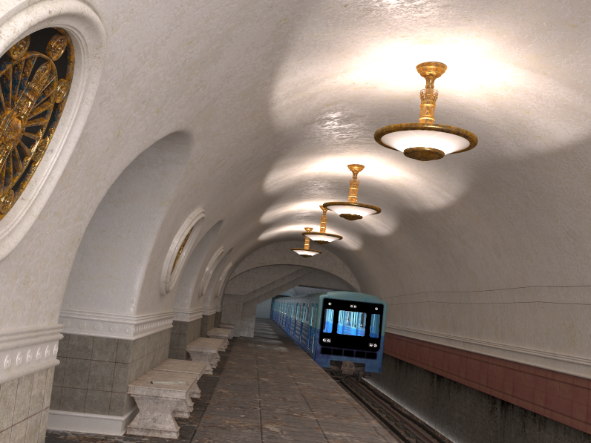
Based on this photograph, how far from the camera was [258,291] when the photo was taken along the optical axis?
2697 centimetres

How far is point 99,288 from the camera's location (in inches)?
268

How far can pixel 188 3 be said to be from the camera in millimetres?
3549

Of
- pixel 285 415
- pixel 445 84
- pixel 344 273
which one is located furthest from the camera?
pixel 344 273

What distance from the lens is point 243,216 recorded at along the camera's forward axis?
13402mm

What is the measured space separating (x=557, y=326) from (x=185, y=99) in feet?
22.5

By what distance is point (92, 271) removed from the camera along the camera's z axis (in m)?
6.82

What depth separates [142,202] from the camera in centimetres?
662

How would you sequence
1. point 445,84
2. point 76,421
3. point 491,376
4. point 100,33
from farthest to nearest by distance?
1. point 491,376
2. point 445,84
3. point 76,421
4. point 100,33

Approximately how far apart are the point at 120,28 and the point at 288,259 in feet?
74.0

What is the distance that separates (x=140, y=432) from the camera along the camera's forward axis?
6.75m

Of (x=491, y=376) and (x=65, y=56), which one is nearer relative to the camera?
(x=65, y=56)

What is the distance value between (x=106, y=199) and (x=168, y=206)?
0.62 metres

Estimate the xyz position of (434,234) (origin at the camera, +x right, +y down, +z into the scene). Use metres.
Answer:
(2.82, 0.26, 13.37)

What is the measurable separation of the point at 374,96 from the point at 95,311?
3883 millimetres

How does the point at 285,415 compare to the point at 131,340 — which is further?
the point at 285,415

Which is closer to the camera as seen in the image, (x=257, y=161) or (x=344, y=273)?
(x=257, y=161)

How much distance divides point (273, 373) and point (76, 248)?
10.5m

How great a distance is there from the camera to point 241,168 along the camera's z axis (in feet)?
28.8

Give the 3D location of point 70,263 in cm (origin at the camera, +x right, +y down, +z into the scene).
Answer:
(-141, 27, 411)

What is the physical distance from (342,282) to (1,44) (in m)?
26.3

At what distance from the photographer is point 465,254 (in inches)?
489

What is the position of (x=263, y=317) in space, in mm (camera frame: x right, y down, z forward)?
(-3098, 9184, 62819)
